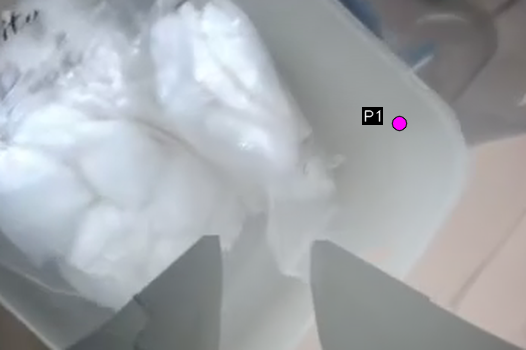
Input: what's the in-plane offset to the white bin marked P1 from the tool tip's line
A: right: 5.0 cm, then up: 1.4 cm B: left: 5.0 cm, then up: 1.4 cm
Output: A: right: 5.0 cm, then up: 1.4 cm
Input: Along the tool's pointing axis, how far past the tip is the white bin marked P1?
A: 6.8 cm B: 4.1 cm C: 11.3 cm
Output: A: 6.8 cm
